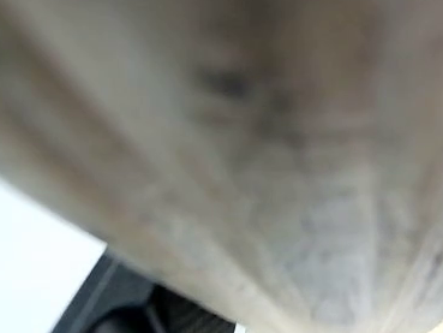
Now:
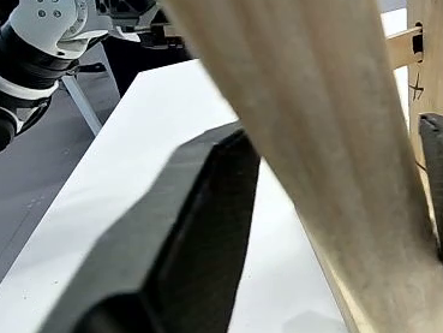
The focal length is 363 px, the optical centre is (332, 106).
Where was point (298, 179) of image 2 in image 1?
moved
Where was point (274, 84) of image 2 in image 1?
moved
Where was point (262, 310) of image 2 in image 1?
out of view
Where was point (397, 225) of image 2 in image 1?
moved
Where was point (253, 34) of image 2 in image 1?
moved
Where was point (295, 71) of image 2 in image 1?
moved
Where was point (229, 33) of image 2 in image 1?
moved
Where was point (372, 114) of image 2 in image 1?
moved
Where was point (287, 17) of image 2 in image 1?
moved
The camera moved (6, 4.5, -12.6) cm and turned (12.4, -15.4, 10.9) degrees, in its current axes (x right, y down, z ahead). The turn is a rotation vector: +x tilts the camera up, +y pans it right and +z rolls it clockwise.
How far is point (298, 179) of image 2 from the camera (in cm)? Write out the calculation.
Same point in image 1: it moved, so can't triangulate
Estimated depth ~ 7.3 cm
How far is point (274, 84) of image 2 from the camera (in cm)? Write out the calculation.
Same point in image 1: it moved, so can't triangulate
Estimated depth ~ 6.4 cm
